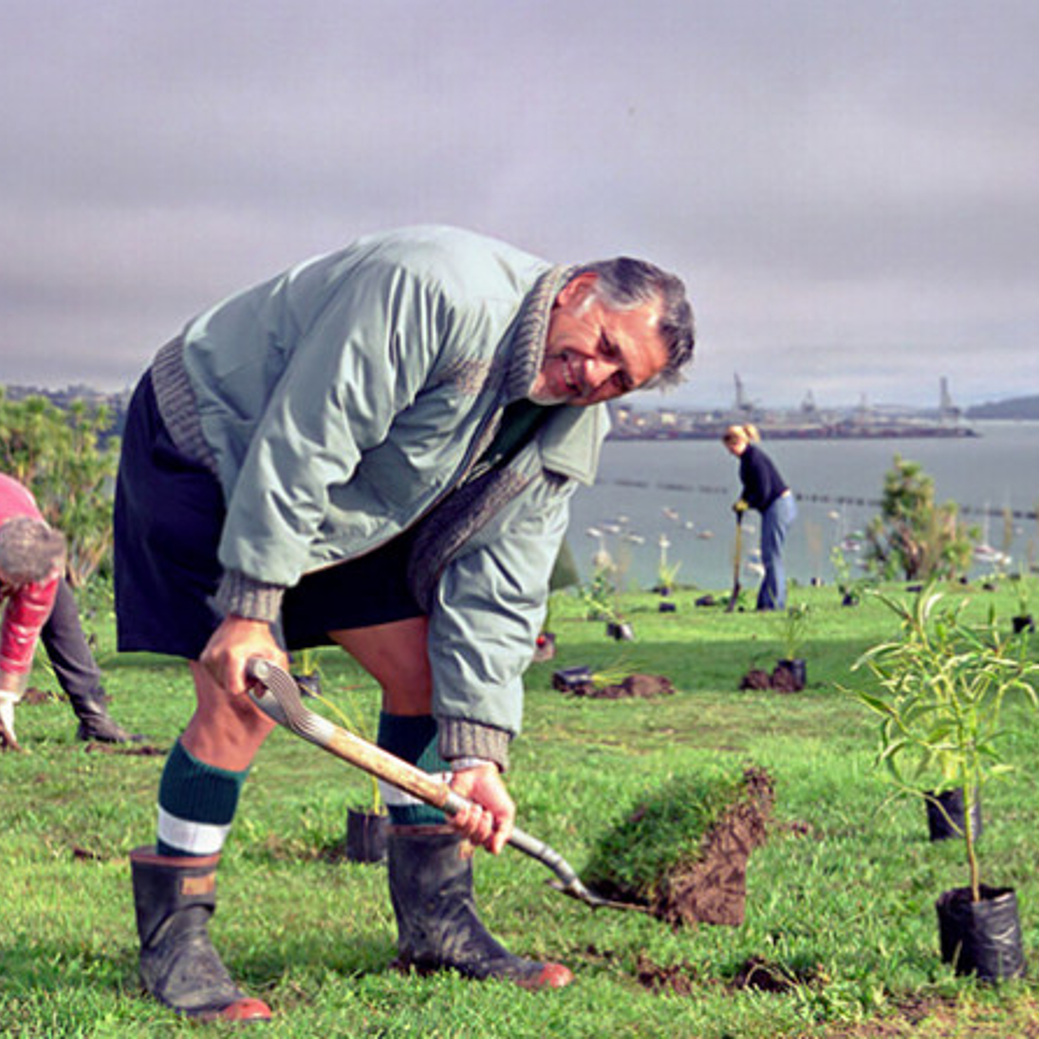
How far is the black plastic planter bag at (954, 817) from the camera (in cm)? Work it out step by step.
Opposite edges: (925, 814), (981, 814)
Actual size ≈ 19.4 cm
Size in the image = 981 − 925 = 56 px
Focal length ≈ 1430 px
Depth = focal length × actual size / size in the image = 1430 × 19.4 / 56 = 495.4 cm
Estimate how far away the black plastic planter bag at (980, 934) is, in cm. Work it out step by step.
Opposite edges: (984, 886), (984, 981)
Actual size ≈ 22.7 cm
Size in the image = 981 − 886 = 95 px
Depth = focal length × actual size / size in the image = 1430 × 22.7 / 95 = 341.7 cm
